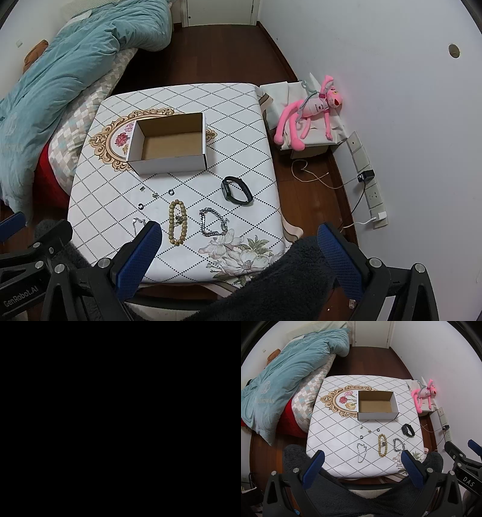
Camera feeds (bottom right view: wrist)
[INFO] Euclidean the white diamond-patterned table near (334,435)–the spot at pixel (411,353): 152.0 cm
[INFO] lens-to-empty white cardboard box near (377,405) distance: 45.4 cm
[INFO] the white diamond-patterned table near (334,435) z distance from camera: 38.8 cm
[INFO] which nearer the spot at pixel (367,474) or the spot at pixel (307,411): the spot at pixel (367,474)
